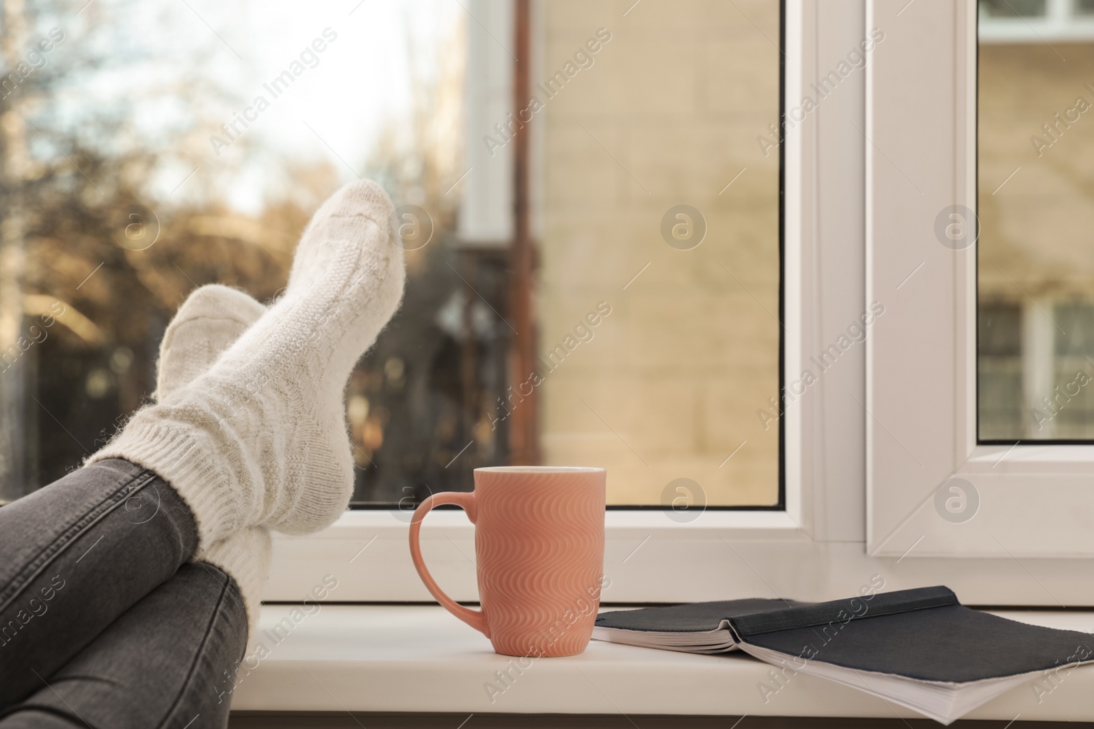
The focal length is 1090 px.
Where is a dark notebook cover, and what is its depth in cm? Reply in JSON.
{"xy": [688, 615], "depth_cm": 68.4}
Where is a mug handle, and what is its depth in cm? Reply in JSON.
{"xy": [420, 563], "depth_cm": 63.5}
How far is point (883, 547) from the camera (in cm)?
76.8
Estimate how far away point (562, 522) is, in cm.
60.9
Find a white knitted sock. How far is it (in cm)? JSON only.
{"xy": [282, 384], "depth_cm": 71.4}
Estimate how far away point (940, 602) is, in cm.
68.1
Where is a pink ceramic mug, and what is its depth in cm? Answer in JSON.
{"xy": [530, 555], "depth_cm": 60.9}
